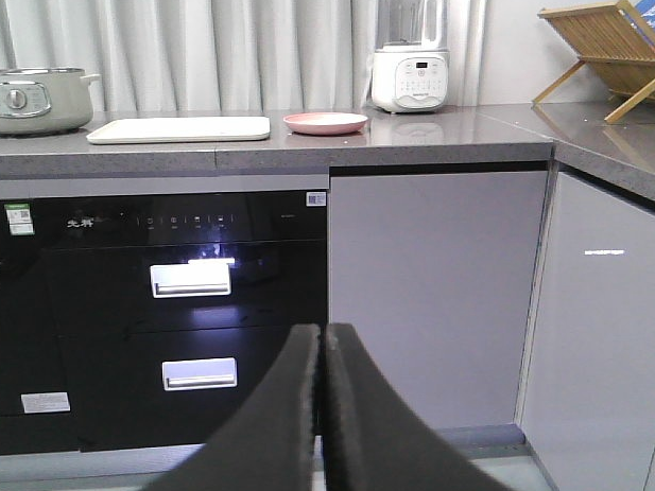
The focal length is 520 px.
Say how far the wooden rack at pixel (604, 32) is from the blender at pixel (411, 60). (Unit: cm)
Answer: 47
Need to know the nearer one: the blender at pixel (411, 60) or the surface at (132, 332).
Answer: surface at (132, 332)
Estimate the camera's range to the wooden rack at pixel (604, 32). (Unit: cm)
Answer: 131
